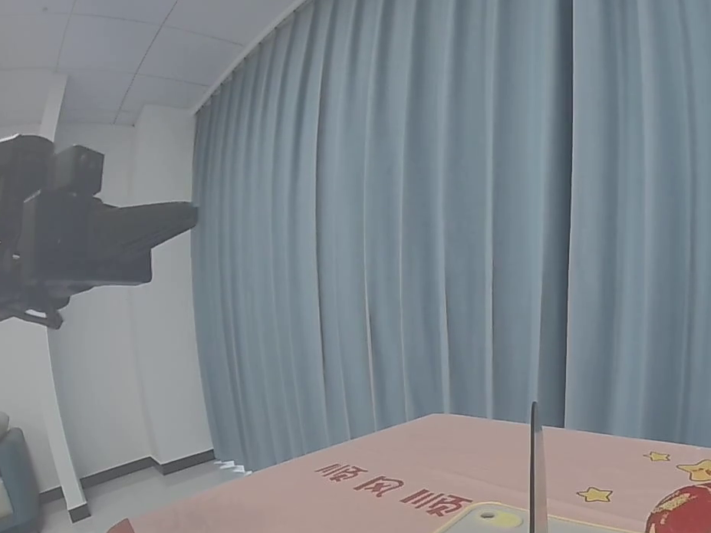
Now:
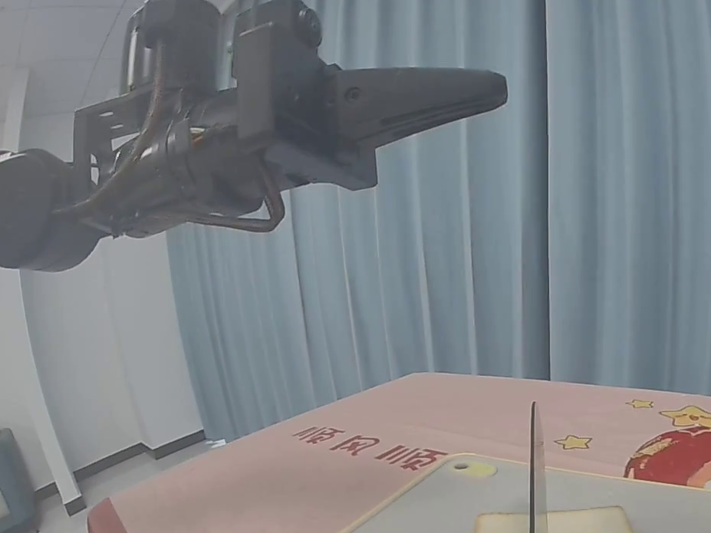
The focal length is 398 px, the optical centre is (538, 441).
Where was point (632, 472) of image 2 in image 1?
[653, 528]
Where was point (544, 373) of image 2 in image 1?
[559, 420]
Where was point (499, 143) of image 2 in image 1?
[524, 191]
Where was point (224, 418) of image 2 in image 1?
[235, 440]
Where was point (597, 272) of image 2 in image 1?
[615, 322]
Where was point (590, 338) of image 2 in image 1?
[605, 386]
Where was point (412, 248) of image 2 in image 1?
[434, 289]
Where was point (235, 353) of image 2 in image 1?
[252, 378]
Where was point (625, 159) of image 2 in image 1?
[645, 213]
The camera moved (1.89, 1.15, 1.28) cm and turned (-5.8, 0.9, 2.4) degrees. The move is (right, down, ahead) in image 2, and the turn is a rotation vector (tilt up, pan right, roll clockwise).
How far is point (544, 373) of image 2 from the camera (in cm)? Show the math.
Same point in image 1: (559, 420)
Lens distortion: small
Without the rotation = (559, 420) rotated by (5.8, -0.9, -2.4) degrees = (551, 379)
Disparity in x = 551 − 544 = 7 px, too small to triangulate
Depth ≈ 115.8 cm
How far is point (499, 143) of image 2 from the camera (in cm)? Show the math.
Same point in image 1: (524, 191)
Lens distortion: too large to triangulate
Depth ≈ 96.7 cm
